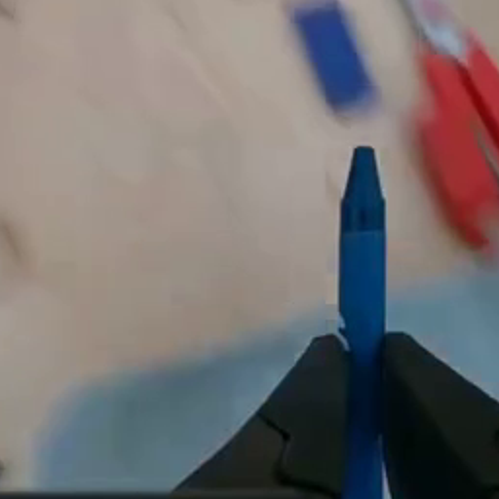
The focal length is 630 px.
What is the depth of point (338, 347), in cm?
9.9
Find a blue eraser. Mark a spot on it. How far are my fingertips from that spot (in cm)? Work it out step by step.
Where the fingertips would meet: at (359, 358), depth: about 10.9 cm
Blue eraser: at (334, 51), depth: about 26.4 cm
Forward = object depth - fingertip depth = 26.4 - 10.9 = 15.5 cm
Right of the fingertips: about 0.5 cm
Down from the fingertips: about -10.3 cm
Straight-line distance = sqrt(forward^2 + right^2 + down^2) = sqrt(15.5^2 + 0.5^2 + (-10.3)^2) = 18.6 cm
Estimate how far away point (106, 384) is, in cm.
23.9
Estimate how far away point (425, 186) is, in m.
0.26
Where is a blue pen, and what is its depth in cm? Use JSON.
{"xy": [357, 291], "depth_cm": 10.1}
